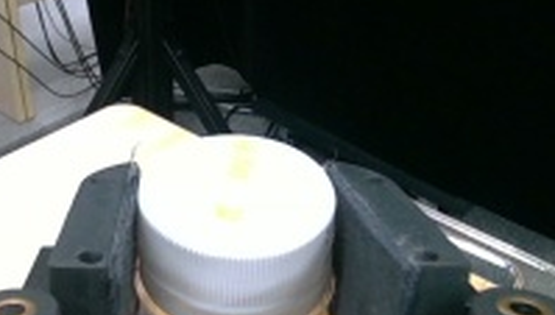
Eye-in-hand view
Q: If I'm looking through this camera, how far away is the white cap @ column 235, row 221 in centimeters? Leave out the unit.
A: 8.7
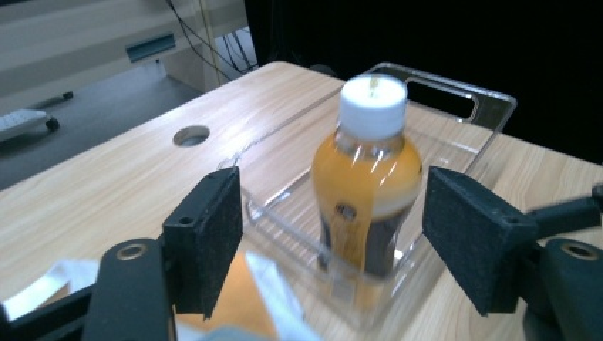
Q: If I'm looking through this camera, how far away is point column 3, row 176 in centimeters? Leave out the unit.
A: 130.0
